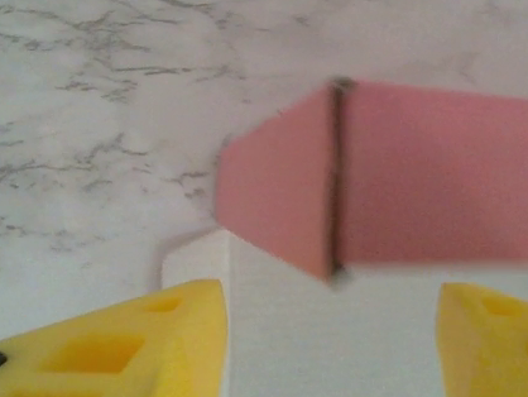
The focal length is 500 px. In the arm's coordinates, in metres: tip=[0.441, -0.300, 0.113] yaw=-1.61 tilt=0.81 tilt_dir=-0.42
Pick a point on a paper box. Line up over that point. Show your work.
Paper box: pixel (342, 359)
Spot straight below the gripper: (236, 286)
Offset right in the picture ≈ 0.043 m
Offset up in the picture ≈ -0.027 m
Picture right, in the arm's axes = (cos(yaw), sin(yaw)) = (cos(-1.61), sin(-1.61)) = (-0.039, -0.999)
Picture up, in the arm's axes = (-sin(yaw), cos(yaw)) = (0.999, -0.039)
Move = offset right × picture right + offset up × picture up = 0.043 × (-0.039, -0.999) + (-0.027) × (0.999, -0.039) = (-0.029, -0.042) m
New position = tip + move = (0.441, -0.300) + (-0.029, -0.042) = (0.412, -0.342) m
Distance to move = √((-0.029)² + (-0.042)²) = 0.051 m
Lined up before moving (within 0.02 m)? 0.051 ≥ 0.02, so no
